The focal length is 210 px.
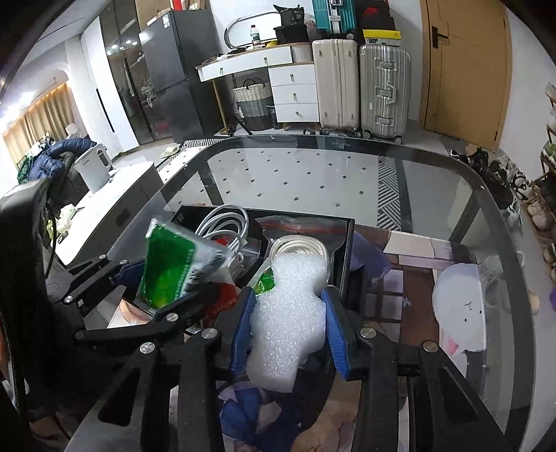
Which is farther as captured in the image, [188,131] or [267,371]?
[188,131]

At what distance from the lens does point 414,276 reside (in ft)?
0.650

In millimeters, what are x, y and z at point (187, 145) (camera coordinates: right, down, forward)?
(-992, -944, 1779)

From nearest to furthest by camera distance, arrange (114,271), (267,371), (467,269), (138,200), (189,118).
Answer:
(267,371) < (114,271) < (467,269) < (138,200) < (189,118)

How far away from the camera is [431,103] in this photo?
1.254 m

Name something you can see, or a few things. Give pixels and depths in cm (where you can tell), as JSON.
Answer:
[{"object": "bagged cream cord", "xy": [299, 247]}, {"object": "red packet", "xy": [222, 306]}, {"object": "glass table", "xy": [313, 174]}, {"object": "white round stool", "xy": [459, 303], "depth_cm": 16.7}, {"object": "white cable coil", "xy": [226, 226]}]

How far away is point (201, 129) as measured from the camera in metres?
1.708

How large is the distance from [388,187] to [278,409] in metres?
0.346

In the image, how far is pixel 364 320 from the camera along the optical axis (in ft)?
0.587

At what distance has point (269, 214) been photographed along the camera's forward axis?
17.9 centimetres

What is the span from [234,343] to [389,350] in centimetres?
5.8

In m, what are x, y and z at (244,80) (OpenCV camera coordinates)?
(-0.428, -1.581, 1.626)

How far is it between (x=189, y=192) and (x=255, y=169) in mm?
142

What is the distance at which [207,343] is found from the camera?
0.070 meters

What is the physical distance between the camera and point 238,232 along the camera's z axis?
176 millimetres

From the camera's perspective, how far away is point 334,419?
12.4cm

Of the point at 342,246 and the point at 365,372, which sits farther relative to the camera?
the point at 342,246

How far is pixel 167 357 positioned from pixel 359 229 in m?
0.236
